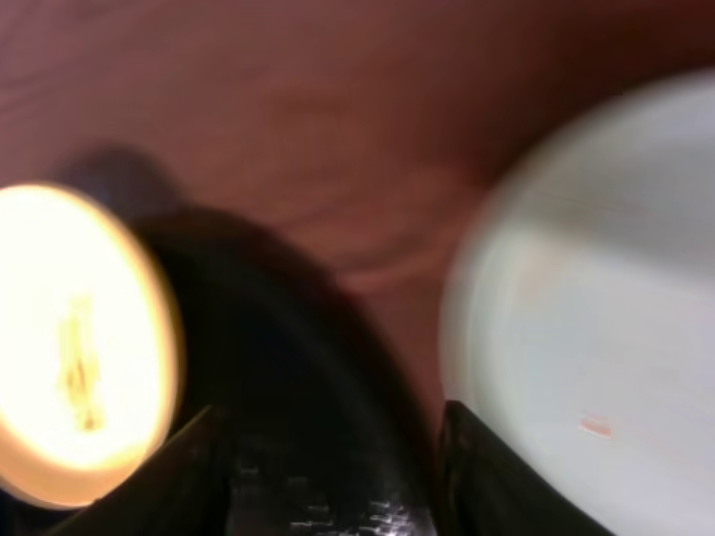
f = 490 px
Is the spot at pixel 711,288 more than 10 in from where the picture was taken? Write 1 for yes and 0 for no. 0
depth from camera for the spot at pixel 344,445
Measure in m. 0.230 m.
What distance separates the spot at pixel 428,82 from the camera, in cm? The camera is 23.3 cm from the spot at pixel 428,82.
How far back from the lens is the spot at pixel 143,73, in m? The depth is 0.300 m.
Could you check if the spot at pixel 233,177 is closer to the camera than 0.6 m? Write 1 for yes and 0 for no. 1
